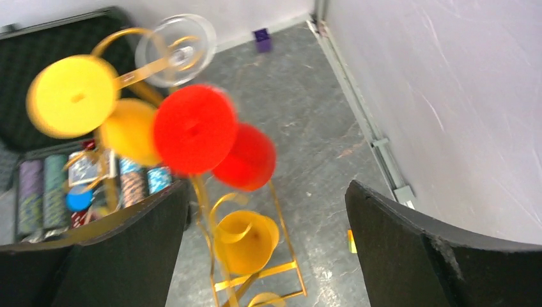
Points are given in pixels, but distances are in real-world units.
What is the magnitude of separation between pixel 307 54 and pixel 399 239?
1.930 ft

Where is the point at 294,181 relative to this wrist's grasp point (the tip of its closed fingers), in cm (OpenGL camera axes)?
(5.2, -3.7, -40.2)

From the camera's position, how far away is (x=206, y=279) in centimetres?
52.1

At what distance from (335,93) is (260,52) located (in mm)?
195

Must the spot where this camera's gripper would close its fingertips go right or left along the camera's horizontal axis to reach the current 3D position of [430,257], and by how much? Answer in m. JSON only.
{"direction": "right", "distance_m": 0.044}

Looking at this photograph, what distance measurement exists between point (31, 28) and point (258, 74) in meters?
0.395

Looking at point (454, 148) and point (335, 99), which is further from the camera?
point (335, 99)

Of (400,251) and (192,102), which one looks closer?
(400,251)

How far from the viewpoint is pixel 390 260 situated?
0.095m

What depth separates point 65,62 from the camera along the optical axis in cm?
25.2

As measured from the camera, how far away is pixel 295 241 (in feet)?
1.720

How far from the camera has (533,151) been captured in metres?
0.271

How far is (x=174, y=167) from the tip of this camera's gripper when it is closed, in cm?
10.1

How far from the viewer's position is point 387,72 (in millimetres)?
488

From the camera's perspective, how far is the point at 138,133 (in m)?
0.328

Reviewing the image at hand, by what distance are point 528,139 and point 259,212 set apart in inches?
16.05

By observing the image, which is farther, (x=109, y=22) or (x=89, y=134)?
(x=89, y=134)

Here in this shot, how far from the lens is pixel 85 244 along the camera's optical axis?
0.068 m

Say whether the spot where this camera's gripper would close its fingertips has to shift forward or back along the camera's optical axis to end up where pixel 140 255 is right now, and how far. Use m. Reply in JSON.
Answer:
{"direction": "back", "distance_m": 0.056}

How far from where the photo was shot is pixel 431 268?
7.1 cm

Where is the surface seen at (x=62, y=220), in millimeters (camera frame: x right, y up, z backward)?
(-386, -124, -511)

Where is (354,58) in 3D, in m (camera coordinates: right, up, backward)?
(0.183, 0.207, -0.595)

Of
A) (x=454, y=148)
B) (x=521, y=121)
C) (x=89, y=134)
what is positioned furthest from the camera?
(x=89, y=134)

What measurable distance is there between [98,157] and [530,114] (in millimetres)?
645

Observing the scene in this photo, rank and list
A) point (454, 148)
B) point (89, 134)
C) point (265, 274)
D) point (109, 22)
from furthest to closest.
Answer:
point (89, 134) > point (265, 274) > point (109, 22) > point (454, 148)

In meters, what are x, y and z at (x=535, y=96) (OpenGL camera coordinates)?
(0.244, 0.053, -0.252)

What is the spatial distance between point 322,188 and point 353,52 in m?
0.302
